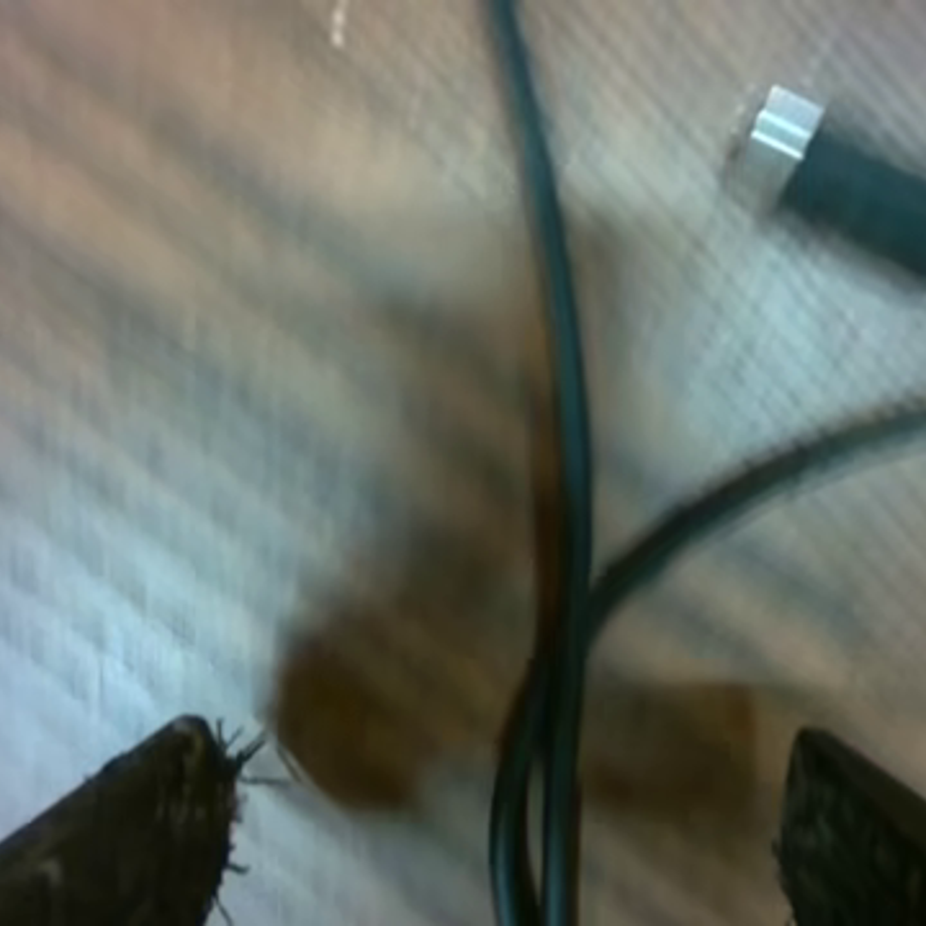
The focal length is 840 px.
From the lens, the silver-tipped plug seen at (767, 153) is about 0.10 m away.
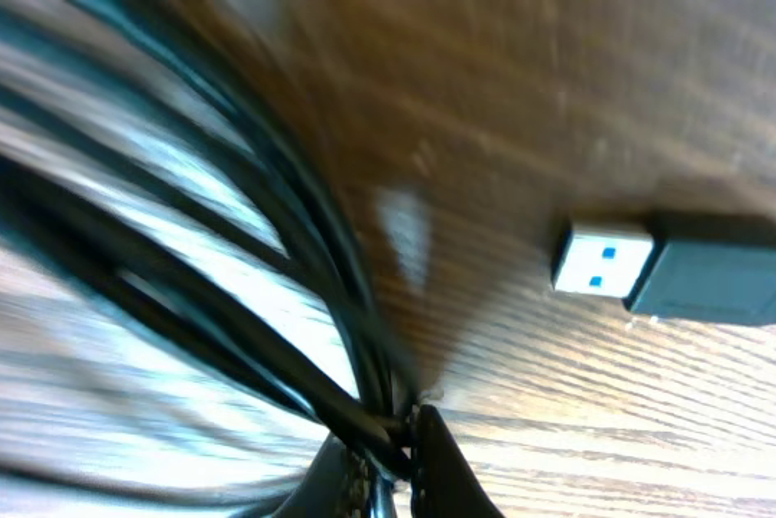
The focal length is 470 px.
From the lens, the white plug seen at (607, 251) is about 0.07 m away.
